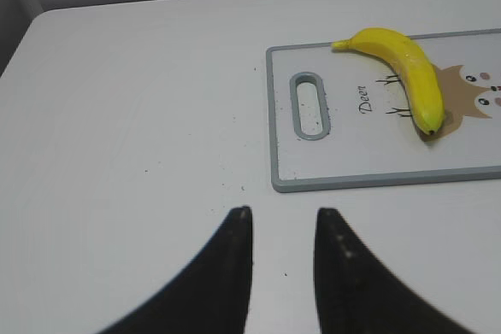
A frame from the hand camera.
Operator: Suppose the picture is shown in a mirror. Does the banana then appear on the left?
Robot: yes
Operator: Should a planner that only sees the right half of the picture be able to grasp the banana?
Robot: yes
